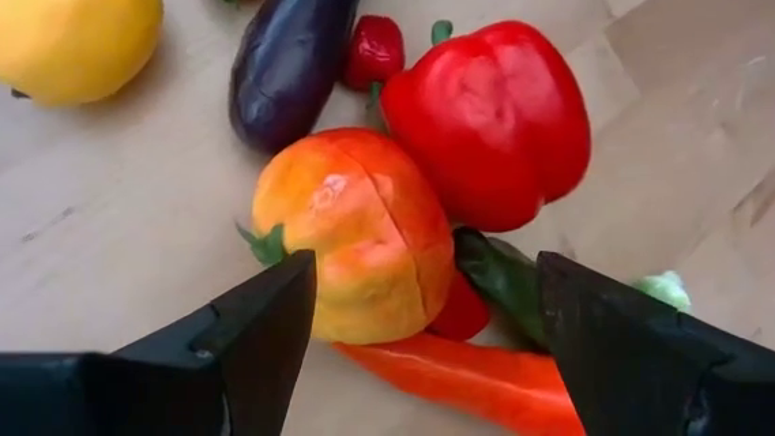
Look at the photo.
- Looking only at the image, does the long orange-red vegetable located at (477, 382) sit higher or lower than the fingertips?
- The long orange-red vegetable located at (477, 382) is lower in the image.
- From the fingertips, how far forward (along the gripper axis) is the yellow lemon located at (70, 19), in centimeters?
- About 5.4 centimeters.
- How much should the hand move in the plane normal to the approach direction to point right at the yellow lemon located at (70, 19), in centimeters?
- To center the yellow lemon located at (70, 19) on the tool axis, the gripper moves 10.7 centimeters left and 6.1 centimeters up.
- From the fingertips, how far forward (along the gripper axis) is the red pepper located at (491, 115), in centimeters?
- About 5.8 centimeters.
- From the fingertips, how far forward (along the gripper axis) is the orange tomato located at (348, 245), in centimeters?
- About 2.5 centimeters.
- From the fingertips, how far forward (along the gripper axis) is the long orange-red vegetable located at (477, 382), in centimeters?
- About 5.2 centimeters.
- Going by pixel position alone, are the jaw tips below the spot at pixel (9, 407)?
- No.
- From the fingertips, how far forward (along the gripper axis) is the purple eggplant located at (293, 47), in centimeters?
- About 7.7 centimeters.
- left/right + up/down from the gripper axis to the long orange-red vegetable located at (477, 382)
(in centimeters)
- Move 3.5 centimeters right and 8.3 centimeters down.
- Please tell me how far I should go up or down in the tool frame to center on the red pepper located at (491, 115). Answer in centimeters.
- The up/down offset of the red pepper located at (491, 115) from the tool axis, in the gripper frame, is 2.9 centimeters up.
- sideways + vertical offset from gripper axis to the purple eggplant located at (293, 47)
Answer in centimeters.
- The gripper should go 4.0 centimeters left and 5.1 centimeters up.
